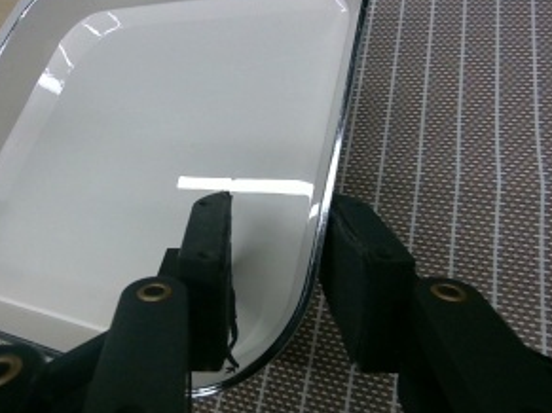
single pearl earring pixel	no single pearl earring visible
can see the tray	yes
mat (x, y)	<494, 114>
